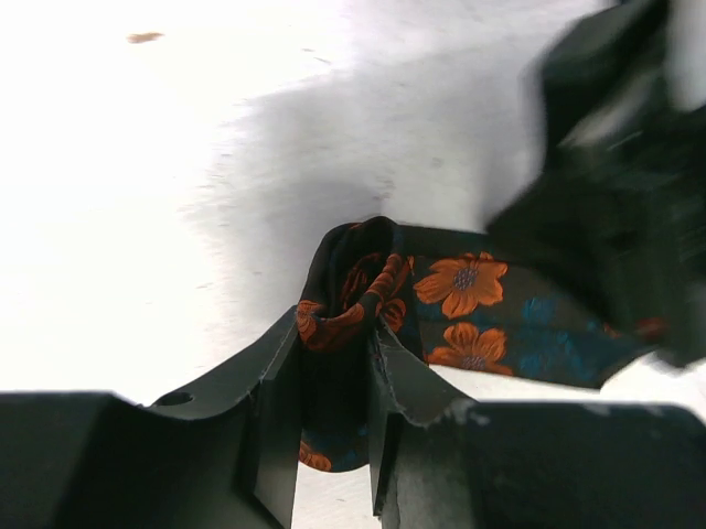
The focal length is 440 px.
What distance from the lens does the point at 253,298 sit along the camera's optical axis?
0.672 feet

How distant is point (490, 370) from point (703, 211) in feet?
0.475

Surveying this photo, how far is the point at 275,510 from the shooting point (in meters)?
0.093

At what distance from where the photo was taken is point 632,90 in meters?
0.081

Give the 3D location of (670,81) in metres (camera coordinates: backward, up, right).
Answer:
(-0.077, 0.034, 0.058)

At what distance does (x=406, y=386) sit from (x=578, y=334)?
0.534 ft

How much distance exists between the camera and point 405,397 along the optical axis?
76 mm

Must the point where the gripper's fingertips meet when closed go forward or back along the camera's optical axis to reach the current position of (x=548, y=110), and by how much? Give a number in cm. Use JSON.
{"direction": "back", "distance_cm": 4.6}

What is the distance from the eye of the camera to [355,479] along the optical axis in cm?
25.2

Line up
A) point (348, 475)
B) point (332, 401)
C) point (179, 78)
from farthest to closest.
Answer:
point (348, 475) > point (179, 78) > point (332, 401)

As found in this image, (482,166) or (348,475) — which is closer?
(482,166)

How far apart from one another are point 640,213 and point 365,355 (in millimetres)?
80

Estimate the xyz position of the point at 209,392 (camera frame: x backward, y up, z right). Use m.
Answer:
(-0.077, -0.022, -0.025)

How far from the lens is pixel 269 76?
174 mm

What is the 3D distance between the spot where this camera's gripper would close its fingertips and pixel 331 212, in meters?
0.064

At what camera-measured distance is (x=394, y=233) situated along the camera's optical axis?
0.173m

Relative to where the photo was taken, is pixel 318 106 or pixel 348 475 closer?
pixel 318 106

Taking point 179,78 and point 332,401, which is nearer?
point 332,401

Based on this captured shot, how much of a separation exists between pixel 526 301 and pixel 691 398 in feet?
0.525

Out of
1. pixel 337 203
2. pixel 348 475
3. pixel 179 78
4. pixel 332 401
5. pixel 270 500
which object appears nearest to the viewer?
pixel 270 500

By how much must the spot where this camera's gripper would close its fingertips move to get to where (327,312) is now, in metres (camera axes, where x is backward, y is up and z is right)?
(0.014, 0.004, -0.002)

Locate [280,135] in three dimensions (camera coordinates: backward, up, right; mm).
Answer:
(-182, 56, -29)

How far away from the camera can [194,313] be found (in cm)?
20.3

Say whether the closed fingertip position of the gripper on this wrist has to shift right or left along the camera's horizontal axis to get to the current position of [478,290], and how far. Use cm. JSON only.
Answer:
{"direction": "right", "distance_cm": 6.5}

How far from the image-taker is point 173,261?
19.3 centimetres

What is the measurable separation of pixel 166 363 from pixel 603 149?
200 millimetres

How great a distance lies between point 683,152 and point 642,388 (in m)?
0.235
